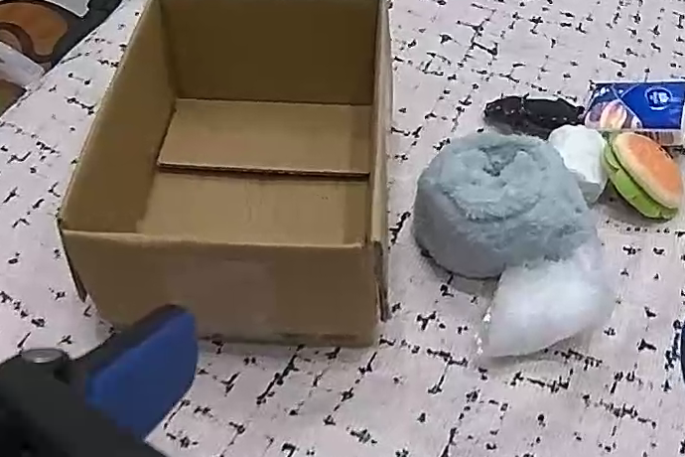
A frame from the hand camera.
the fluffy blue-grey towel roll located at (497, 201) how wide
Give it in meters.
Just about 0.093 metres.
Which object, the box located at (227, 187) or the fluffy blue-grey towel roll located at (497, 201), has more distance to the camera?
It would be the box.
Give the 3D distance separating the box located at (227, 187) and the fluffy blue-grey towel roll located at (497, 201). Give it in meters.
Around 0.178 metres.
Estimate the camera's range to the blue tissue pack located at (657, 111). Give it in meters.
Around 0.477 metres.
